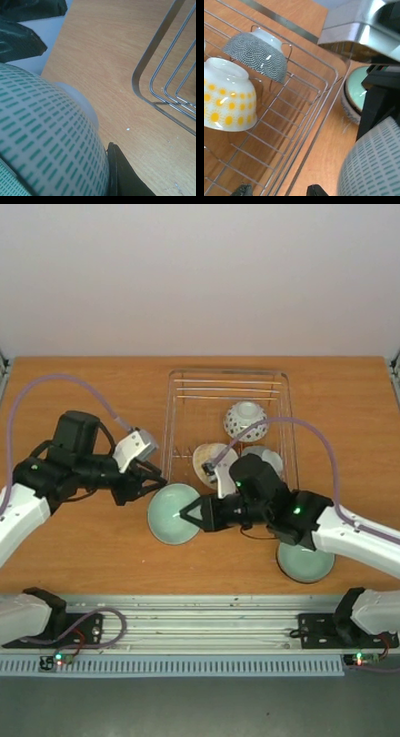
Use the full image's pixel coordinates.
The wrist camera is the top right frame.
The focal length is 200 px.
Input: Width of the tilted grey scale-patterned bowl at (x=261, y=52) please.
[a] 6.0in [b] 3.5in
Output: b
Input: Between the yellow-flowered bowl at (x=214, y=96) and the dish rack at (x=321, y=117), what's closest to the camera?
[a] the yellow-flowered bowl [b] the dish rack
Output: a
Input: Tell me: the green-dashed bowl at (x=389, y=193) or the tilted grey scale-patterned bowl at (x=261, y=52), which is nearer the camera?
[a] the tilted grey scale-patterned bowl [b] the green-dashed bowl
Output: b
